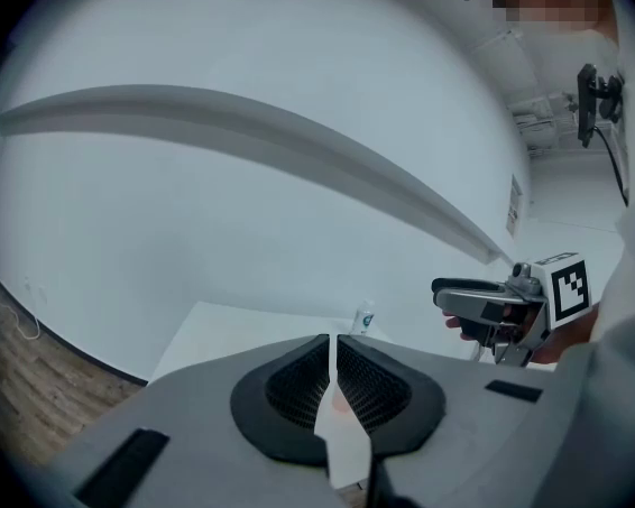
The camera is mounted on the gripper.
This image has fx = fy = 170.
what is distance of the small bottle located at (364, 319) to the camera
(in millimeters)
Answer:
594 mm
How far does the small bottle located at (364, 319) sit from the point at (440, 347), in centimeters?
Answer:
124.2 cm
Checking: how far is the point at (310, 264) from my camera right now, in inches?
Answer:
29.0 in
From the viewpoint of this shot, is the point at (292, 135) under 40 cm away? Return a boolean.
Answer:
False
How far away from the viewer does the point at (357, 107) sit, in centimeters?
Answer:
50.6 cm
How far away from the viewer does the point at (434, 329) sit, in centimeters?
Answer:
108.6 cm
